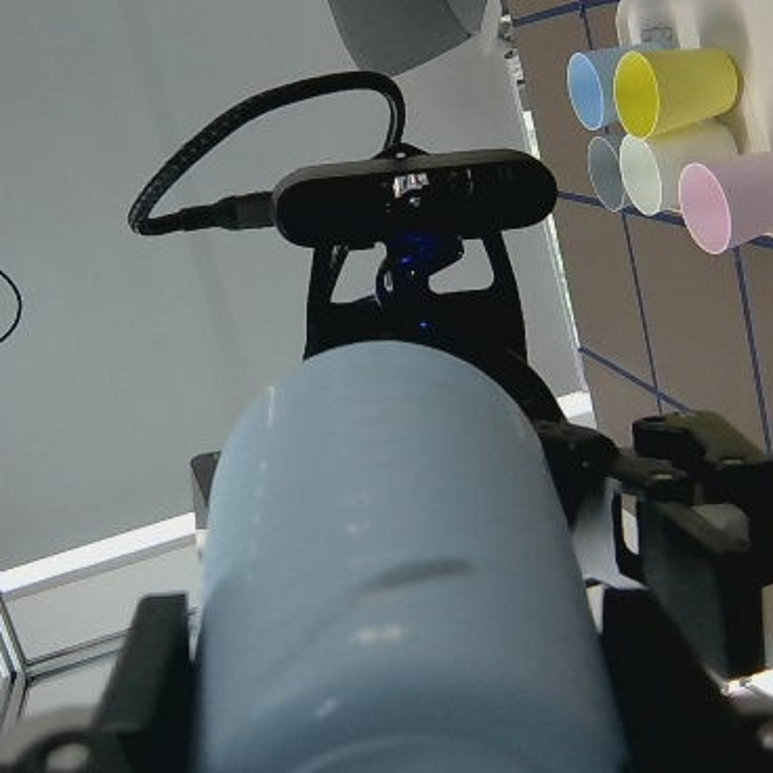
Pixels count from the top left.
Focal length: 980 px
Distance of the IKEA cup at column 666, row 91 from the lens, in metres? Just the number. 0.828
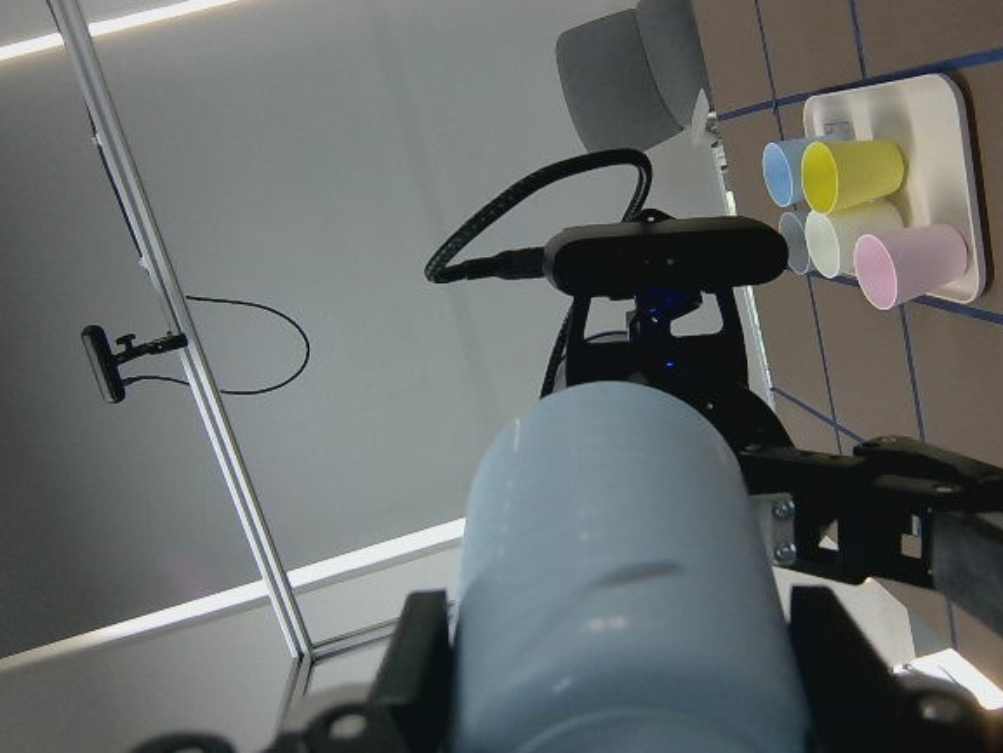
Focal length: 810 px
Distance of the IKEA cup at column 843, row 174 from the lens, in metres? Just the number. 0.826
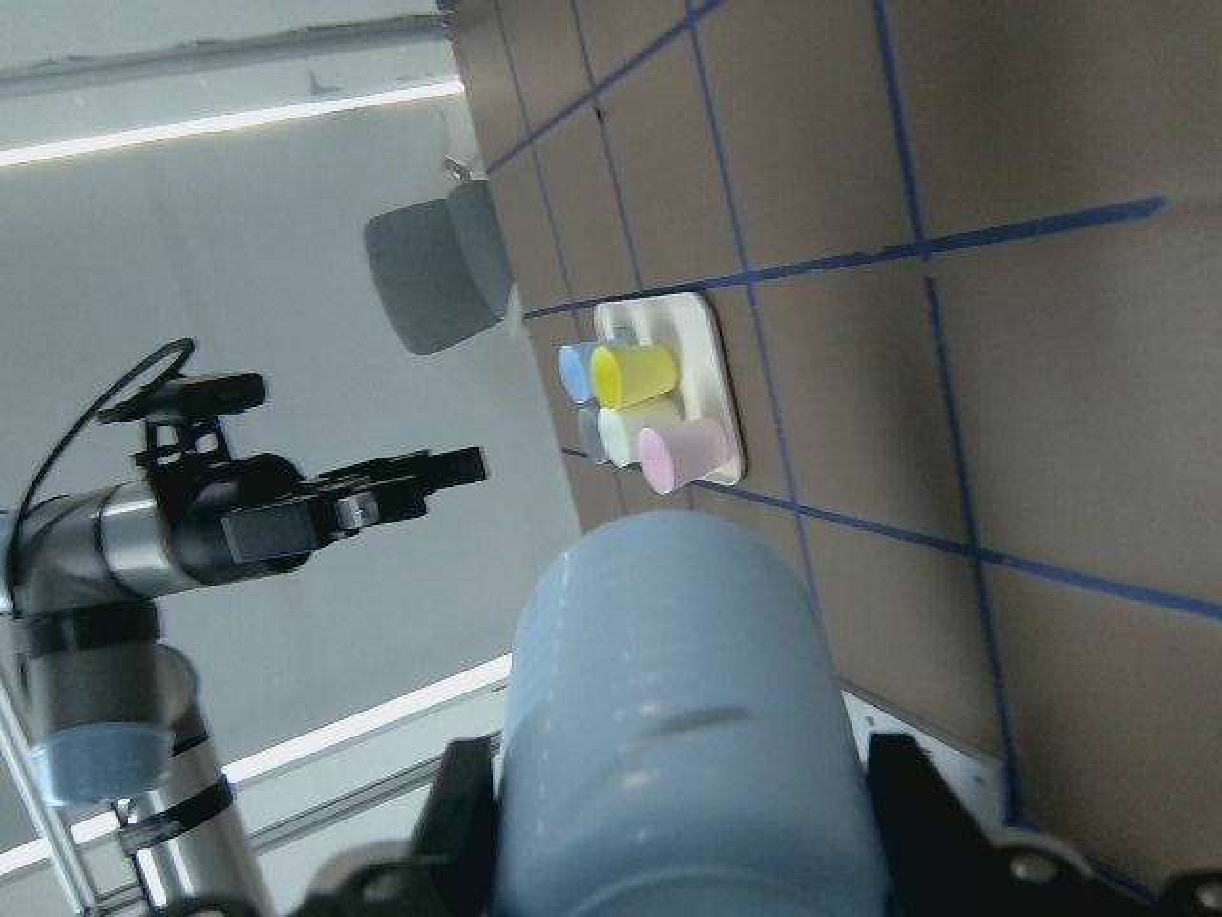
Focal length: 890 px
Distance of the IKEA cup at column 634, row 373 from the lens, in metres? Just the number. 1.032
